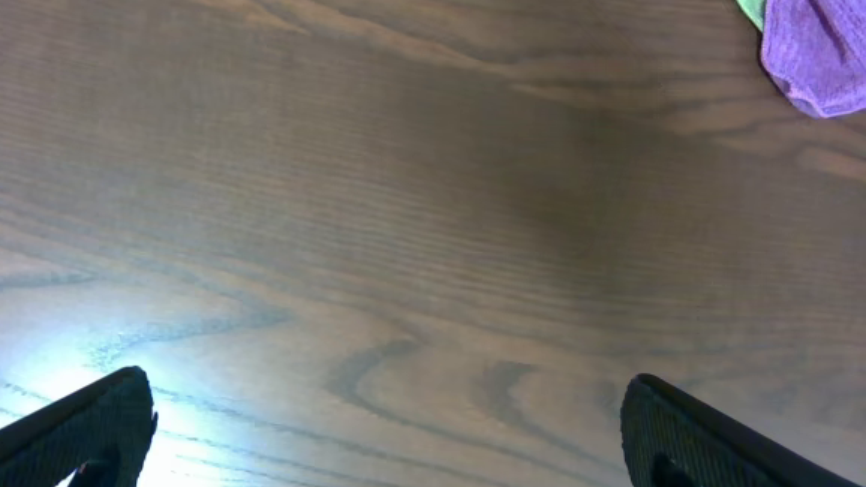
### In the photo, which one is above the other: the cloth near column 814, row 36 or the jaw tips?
the cloth near column 814, row 36

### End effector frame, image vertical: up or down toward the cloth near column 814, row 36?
up

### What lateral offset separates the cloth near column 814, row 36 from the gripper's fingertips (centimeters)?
right 31.1

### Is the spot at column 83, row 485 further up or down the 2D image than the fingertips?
down

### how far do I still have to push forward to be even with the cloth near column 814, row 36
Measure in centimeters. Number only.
30.8

